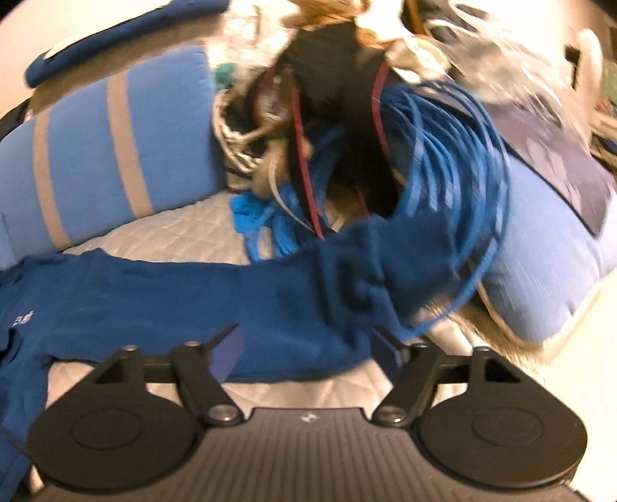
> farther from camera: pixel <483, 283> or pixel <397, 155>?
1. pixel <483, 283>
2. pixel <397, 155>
2
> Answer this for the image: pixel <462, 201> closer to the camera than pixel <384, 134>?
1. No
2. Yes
2
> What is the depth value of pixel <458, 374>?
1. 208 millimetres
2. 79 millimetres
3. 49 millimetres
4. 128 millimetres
2
